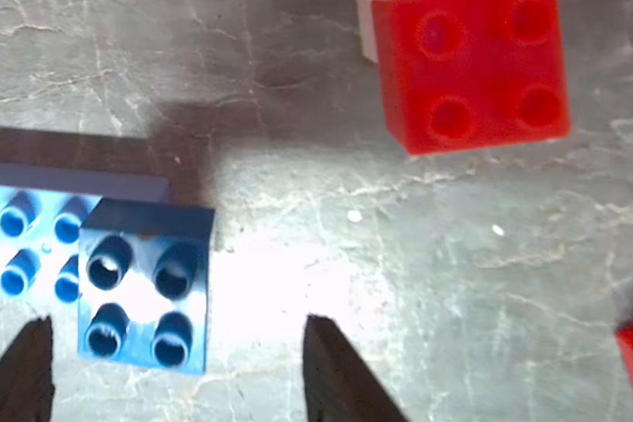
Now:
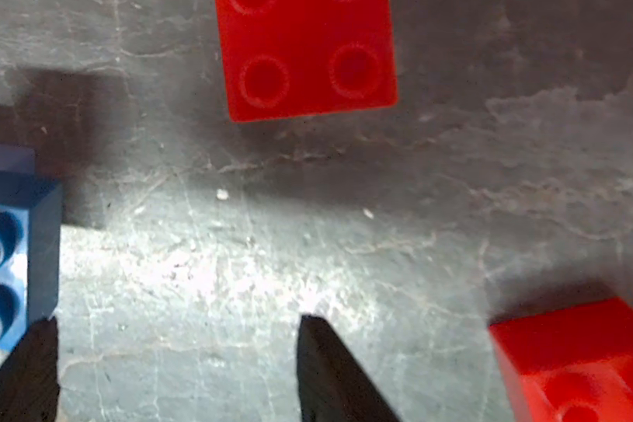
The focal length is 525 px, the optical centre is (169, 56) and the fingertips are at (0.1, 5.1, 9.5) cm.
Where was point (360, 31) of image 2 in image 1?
[543, 72]
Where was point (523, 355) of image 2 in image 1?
out of view
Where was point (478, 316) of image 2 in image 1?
[605, 324]
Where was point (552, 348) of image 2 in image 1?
out of view
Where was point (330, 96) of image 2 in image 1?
[514, 131]
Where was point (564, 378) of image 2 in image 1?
out of view
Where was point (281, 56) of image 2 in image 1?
[467, 96]
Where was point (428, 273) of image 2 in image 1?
[557, 284]
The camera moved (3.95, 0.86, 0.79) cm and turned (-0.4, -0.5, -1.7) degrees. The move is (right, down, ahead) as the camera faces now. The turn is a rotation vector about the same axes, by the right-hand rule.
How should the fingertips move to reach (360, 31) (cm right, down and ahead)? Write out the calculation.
Same point in image 1: (543, 72)
Lens distortion: small
Corrected for the turn = (543, 72) rotated by (0.4, 0.5, 1.7) degrees = (549, 80)
Parallax in x = 549 − 360 = 189 px
Pixels from centre = 549 − 169 = 380 px
Depth = (focal length × move right − pixels from centre × move ahead) ÷ parallax = (525 × 3.95 − 380 × 0.79) ÷ 189 = (2073.75 − 300.2) ÷ 189 = 1773.55 ÷ 189 = 9.4 cm
Right of the camera = (x − centre x) × depth ÷ focal length = (360 − 169) × 9.4 ÷ 525 = 3.4 cm
Down from the camera = (y − centre y) × depth ÷ focal length = (31 − 56) × 9.4 ÷ 525 = -0.4 cm
From the fingertips = (right, down, depth) − fingertips = (3.4, -0.4, 9.4) − (0.1, 5.1, 9.5) = (3.3, -5.5, -0.1) cm
Would closing now pinch that exact spot? no
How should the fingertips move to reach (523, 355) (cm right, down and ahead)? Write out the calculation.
Same point in image 1: out of view, so can't triangulate
Depth ≈ 12.4 cm
Right of the camera ≈ 8.4 cm
Down from the camera ≈ 6.6 cm
From the fingertips = (right, down, depth) − fingertips = (8.4, 6.6, 12.4) − (0.1, 5.1, 9.5) = (8.3, 1.5, 2.9) cm
Would closing now pinch that exact spot? no
